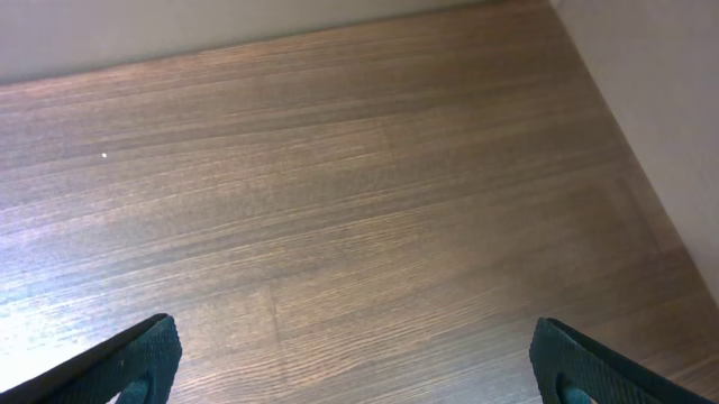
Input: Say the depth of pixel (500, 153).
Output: 0.444 meters
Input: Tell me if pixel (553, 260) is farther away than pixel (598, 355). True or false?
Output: true
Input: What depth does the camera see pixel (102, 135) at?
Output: 0.386 meters
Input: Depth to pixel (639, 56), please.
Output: 0.435 meters
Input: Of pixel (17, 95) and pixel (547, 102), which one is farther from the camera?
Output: pixel (547, 102)
